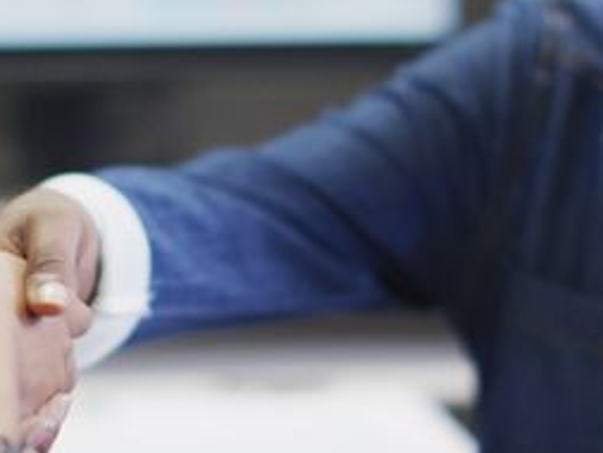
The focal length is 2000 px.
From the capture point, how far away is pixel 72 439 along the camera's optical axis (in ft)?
4.60

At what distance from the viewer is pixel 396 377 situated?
1.63m

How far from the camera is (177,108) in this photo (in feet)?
5.84

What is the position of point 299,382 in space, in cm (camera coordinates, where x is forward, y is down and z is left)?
(159, 12, 0)

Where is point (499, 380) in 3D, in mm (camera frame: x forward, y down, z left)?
(1109, 85, -109)

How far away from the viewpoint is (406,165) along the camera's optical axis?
1.08 meters

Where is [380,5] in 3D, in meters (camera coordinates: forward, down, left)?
(1.67, -0.18, -0.06)

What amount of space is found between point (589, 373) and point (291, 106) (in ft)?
2.69

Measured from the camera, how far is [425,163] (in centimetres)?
109

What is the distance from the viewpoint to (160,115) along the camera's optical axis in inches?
68.1

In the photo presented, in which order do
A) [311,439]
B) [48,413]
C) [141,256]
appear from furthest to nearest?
1. [311,439]
2. [141,256]
3. [48,413]

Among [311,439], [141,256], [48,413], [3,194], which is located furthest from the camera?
[3,194]

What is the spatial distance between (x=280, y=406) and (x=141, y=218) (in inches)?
22.0

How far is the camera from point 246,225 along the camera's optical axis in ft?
3.38

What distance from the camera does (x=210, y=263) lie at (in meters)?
1.01

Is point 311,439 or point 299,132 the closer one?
point 299,132

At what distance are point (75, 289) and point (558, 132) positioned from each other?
0.33 m

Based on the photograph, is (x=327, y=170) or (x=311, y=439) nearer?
(x=327, y=170)

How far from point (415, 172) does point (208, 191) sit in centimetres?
13

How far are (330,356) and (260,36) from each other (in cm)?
28

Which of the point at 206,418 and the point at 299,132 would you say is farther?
the point at 206,418

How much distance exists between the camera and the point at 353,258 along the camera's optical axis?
1.08 meters

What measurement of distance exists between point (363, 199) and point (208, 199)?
0.31 ft
